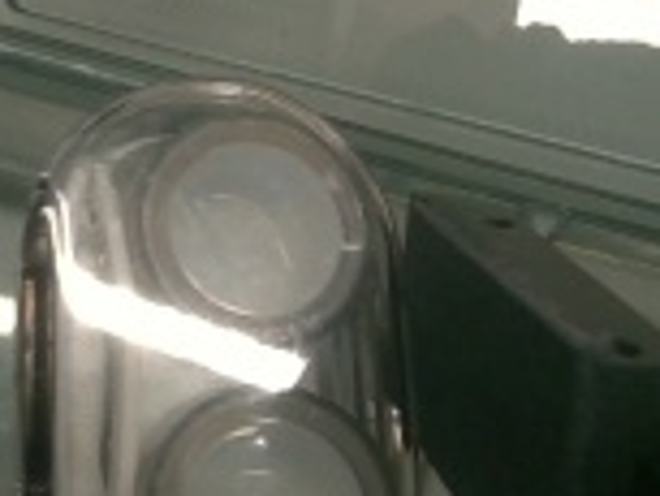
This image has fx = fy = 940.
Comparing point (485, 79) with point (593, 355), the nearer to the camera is point (593, 355).
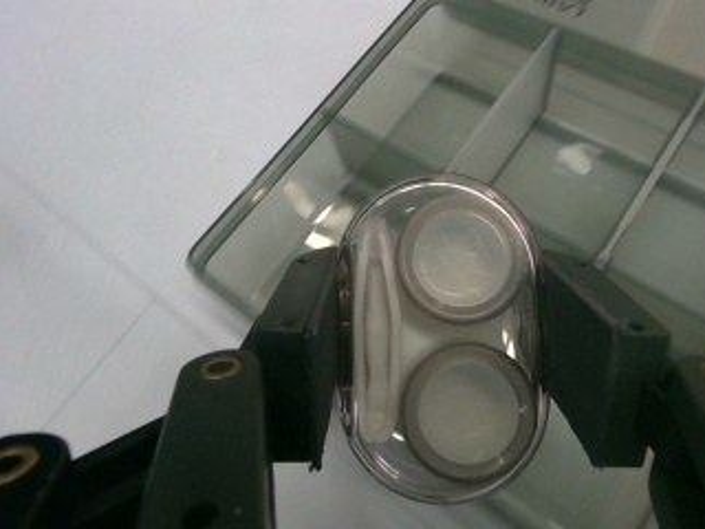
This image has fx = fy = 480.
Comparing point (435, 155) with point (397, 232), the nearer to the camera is point (397, 232).
